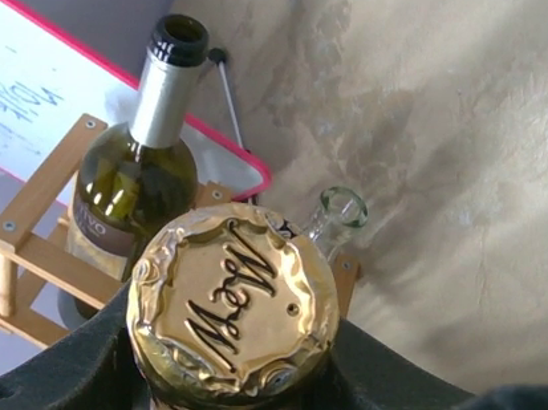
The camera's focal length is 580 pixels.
Sliding the olive-green wine bottle at <134, 183> straight sideways out of the frame, which way is the longer trip, left or right?
Right.
A time-of-flight sensor at the camera times light round trips. Which gives the longer round trip: the gold-capped bottle at <232, 313> or the olive-green wine bottle at <134, 183>?
The olive-green wine bottle.
If the olive-green wine bottle at <134, 183> rolls and bumps the gold-capped bottle at <232, 313>, does the gold-capped bottle at <232, 313> get pushed right or left as the camera sees it?
Right.
If a depth map placed the gold-capped bottle at <232, 313> at the distance where the olive-green wine bottle at <134, 183> really is, would the mapped distance for the gold-capped bottle at <232, 313> be too low or too high?
Too high.
